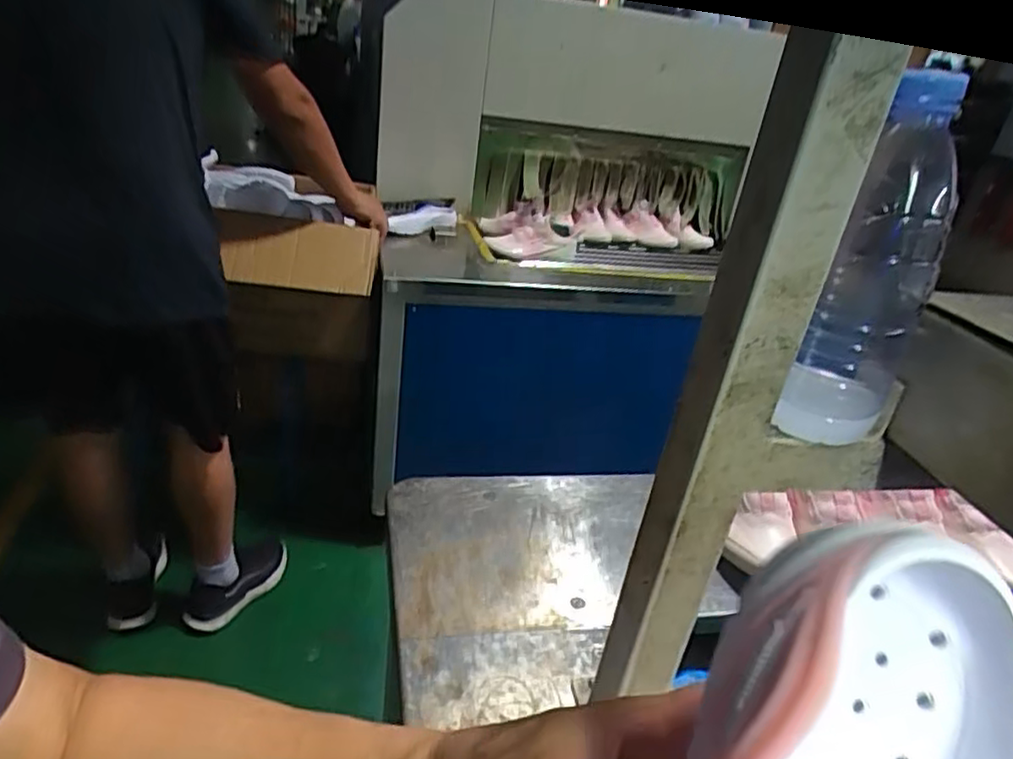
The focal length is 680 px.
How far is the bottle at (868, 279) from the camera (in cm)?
37.5
